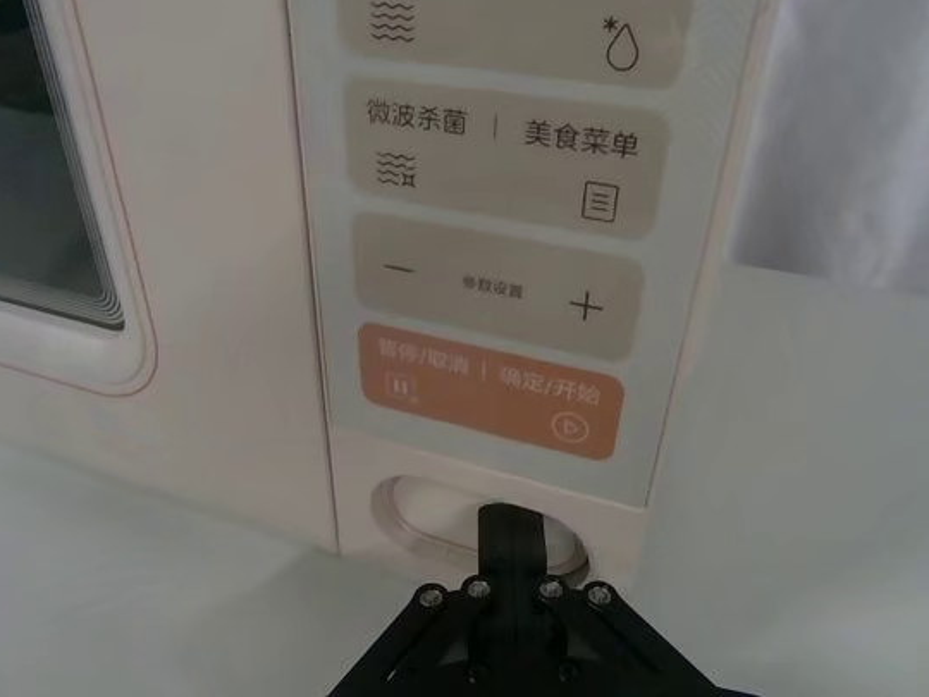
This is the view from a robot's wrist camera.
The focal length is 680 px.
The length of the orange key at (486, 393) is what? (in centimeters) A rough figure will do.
approximately 6 centimeters

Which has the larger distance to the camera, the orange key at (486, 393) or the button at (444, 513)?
the button

